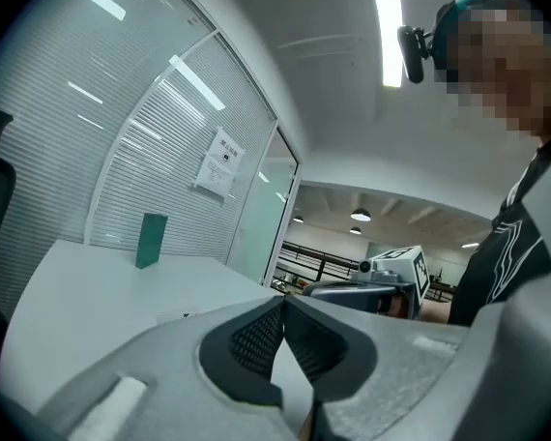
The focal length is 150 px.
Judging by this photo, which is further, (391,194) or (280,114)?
(391,194)

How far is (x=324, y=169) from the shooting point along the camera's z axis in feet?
7.625

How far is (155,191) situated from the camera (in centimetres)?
73.7

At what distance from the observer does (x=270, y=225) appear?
6.630 ft

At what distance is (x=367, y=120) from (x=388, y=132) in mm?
440

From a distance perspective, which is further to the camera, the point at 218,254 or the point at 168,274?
the point at 218,254

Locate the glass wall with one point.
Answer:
(220,164)

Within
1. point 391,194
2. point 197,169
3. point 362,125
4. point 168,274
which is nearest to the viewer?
point 168,274

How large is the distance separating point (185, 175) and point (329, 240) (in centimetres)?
588.8

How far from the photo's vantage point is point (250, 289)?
0.772m

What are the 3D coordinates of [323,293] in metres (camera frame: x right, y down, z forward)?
(0.041, 0.063, 0.114)

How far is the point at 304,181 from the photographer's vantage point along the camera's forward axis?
247.0 cm

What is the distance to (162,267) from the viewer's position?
641 millimetres

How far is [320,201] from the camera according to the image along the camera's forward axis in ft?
18.662

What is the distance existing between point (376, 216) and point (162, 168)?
6.686 metres

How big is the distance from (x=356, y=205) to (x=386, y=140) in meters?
3.524

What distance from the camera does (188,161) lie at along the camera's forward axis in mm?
874

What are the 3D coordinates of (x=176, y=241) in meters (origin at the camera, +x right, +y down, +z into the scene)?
(-0.682, 0.139, 0.903)
